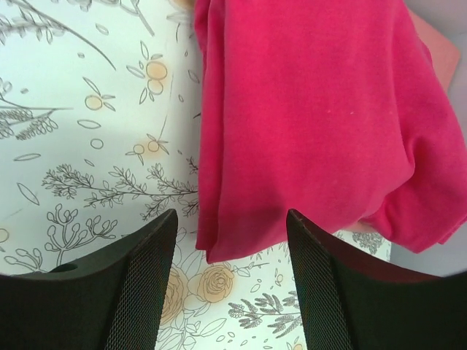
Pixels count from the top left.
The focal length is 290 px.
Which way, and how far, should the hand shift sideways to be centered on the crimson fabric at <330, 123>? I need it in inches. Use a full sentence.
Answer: The off-center distance of the crimson fabric at <330, 123> from the gripper centerline is 2.3 inches to the right.
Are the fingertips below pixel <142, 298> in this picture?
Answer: No.
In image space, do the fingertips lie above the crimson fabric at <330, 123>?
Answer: No.
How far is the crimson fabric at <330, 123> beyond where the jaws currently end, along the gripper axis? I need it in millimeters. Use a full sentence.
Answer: In the pointing direction, the distance still to close between the jaws and the crimson fabric at <330, 123> is 51 millimeters.
